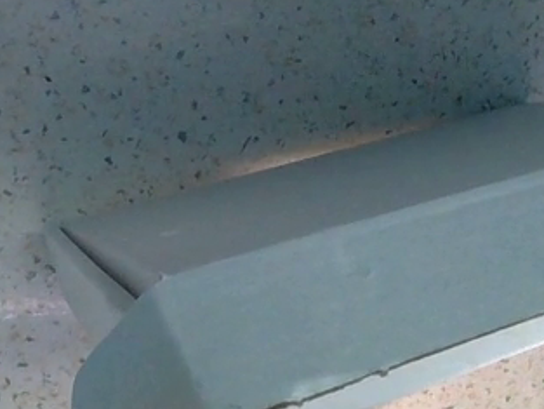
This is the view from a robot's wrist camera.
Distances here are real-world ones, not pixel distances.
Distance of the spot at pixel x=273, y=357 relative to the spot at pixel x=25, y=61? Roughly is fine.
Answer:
152 mm
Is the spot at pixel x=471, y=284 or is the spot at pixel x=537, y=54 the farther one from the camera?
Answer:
the spot at pixel x=537, y=54
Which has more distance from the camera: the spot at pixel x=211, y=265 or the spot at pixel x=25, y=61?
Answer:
the spot at pixel x=25, y=61
